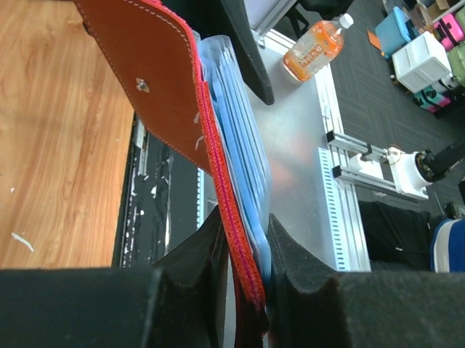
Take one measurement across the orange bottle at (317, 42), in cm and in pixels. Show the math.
True span ~ 9.5 cm
Endpoints: (307, 32), (333, 58)
Apparent span = sqrt((333 - 307)**2 + (58 - 32)**2) = 37 px
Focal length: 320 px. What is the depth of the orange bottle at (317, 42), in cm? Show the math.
Distance from the camera = focal length * true span / apparent span = 320 * 9.5 / 37 = 82.2 cm
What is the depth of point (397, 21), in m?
3.79
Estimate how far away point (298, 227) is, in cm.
68.6
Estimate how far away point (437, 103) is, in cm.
390.8
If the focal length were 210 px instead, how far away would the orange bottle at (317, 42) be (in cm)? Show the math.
Distance from the camera = focal length * true span / apparent span = 210 * 9.5 / 37 = 53.9 cm
